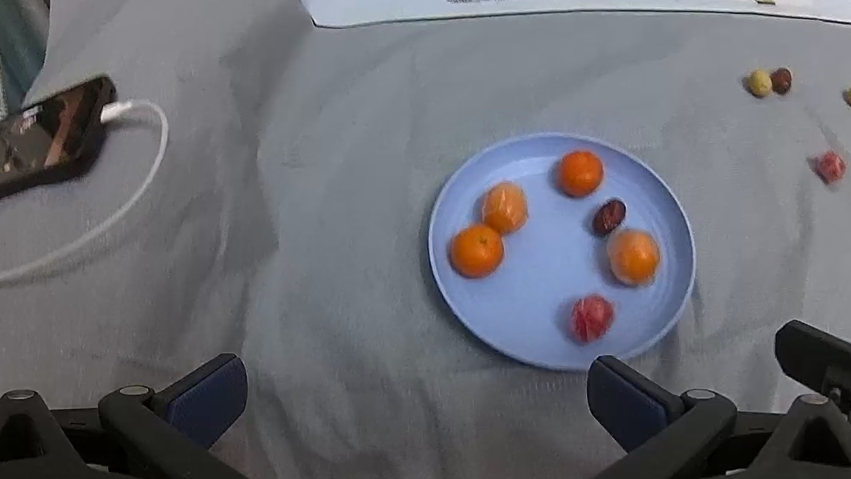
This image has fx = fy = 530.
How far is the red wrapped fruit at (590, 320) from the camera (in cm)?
35.7
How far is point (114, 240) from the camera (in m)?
0.257
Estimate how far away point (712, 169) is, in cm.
41.4
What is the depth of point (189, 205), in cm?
31.2
